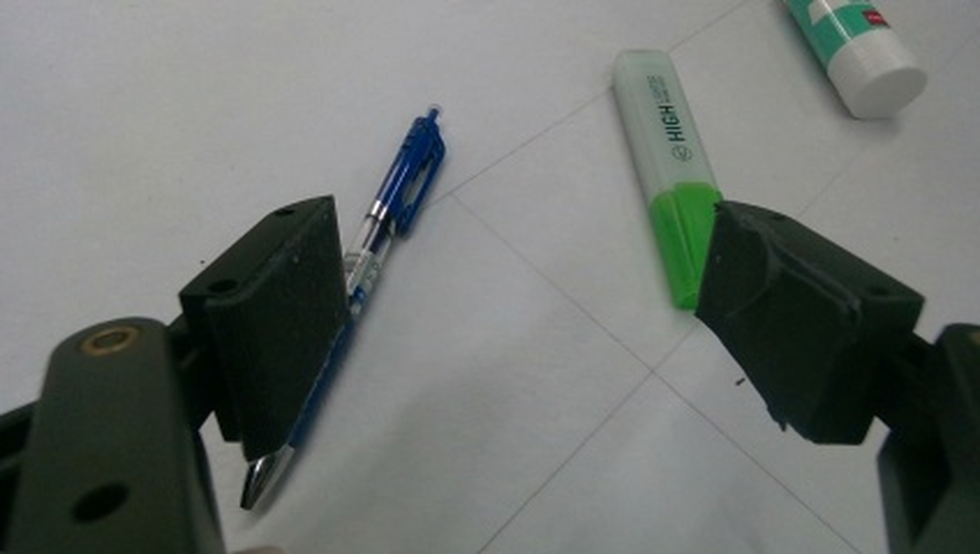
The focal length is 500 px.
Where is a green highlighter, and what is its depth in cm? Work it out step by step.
Position in the image: (682, 195)
Edges: (640, 185), (709, 165)
Apparent size = sqrt((709 - 640)^2 + (185 - 165)^2) = 72 px
True size: about 2.4 cm
Depth = focal length * true size / apparent size = 500 * 2.4 / 72 = 16.7 cm
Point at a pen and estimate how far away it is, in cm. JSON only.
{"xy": [410, 178], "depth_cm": 17.5}
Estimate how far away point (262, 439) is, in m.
0.080
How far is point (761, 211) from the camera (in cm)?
9.5
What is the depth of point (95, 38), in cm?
22.7
